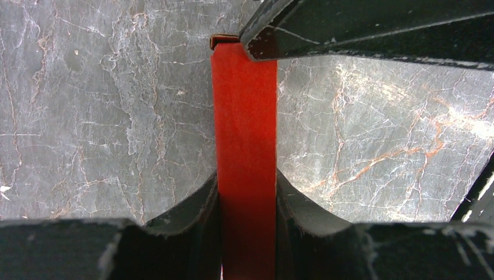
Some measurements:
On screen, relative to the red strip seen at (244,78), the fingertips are lower.
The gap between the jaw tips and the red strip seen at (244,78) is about 2.8 in.
